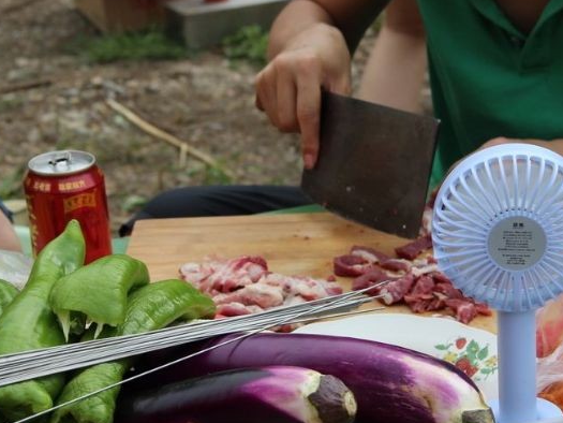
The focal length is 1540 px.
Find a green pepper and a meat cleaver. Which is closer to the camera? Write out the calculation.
Green pepper: at (34, 325), depth ≈ 98.9 cm
Meat cleaver: at (372, 164), depth ≈ 139.3 cm
Depths: 98.9 < 139.3
Answer: green pepper
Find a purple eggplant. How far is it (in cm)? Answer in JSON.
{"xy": [369, 375], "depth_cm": 94.3}
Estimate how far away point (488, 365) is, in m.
1.14
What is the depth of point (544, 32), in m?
1.43
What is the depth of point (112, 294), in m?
0.99
